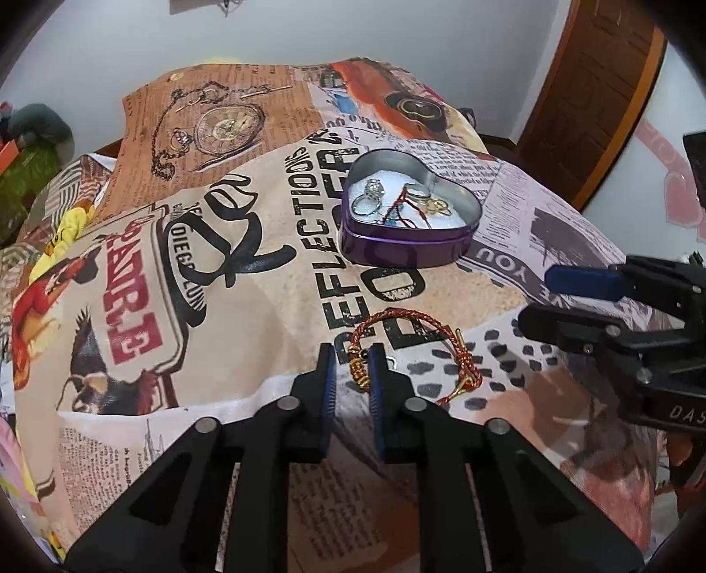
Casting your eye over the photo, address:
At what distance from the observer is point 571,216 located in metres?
0.230

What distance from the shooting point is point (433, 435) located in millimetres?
65

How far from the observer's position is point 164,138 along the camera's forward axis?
32.4 centimetres

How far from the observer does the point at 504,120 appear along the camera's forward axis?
154.7 centimetres

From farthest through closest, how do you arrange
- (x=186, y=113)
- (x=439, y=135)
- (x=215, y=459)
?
(x=439, y=135), (x=186, y=113), (x=215, y=459)

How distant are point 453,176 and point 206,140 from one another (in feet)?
1.251

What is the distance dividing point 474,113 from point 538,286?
6.152ft

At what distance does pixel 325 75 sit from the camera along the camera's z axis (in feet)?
1.774

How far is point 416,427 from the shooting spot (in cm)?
7.1

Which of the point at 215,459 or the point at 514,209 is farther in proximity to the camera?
the point at 514,209

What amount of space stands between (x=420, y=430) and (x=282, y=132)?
1.382 feet

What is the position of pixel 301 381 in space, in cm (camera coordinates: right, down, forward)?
(-1.9, 3.5, 9.3)

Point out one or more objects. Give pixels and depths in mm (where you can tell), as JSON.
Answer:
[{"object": "purple heart-shaped tin", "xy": [399, 251], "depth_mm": 159}, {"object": "red-and-gold braided bracelet", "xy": [446, 335]}, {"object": "bedspread", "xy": [247, 309], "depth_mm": 134}, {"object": "wooden door", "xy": [609, 79]}]

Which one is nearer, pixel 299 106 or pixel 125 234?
pixel 125 234

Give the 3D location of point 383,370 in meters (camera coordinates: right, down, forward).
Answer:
(0.011, 0.033, 0.100)

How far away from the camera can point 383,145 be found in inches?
9.69

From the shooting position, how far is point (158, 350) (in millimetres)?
130

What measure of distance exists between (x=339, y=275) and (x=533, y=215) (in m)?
0.210
